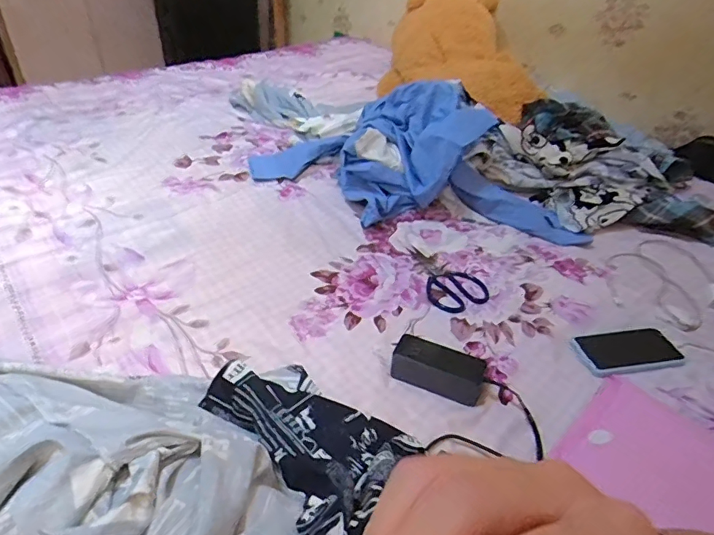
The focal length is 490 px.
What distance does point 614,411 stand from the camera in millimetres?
662

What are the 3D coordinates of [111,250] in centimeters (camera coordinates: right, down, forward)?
(-45.6, -3.1, 89.3)

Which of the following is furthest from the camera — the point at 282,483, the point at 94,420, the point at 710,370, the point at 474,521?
the point at 710,370

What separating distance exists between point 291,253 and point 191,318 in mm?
241

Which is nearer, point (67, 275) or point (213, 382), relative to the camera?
point (213, 382)

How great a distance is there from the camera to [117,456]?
42.2cm

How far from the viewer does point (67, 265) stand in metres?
0.839

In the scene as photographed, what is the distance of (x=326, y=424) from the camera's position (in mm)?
627

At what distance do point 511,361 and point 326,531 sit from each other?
45.5cm

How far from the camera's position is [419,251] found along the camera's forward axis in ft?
3.212

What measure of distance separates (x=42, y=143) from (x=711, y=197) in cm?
168.4

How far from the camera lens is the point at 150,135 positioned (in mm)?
1285

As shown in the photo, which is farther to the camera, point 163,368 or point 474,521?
point 163,368

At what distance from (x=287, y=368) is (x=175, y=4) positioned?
203.3 centimetres

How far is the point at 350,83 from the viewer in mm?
1731

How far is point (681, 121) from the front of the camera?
1.430m

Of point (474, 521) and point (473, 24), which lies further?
point (473, 24)

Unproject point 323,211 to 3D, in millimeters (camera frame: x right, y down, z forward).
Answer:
(-73, -123, 1061)

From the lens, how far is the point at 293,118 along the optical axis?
1333 mm

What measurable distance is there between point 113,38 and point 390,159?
1.808 metres

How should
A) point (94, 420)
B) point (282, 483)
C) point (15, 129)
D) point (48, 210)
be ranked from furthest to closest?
point (15, 129) > point (48, 210) > point (282, 483) > point (94, 420)

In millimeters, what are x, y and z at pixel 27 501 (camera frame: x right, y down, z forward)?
(-288, 205, 419)

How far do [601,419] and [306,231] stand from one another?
24.05 inches
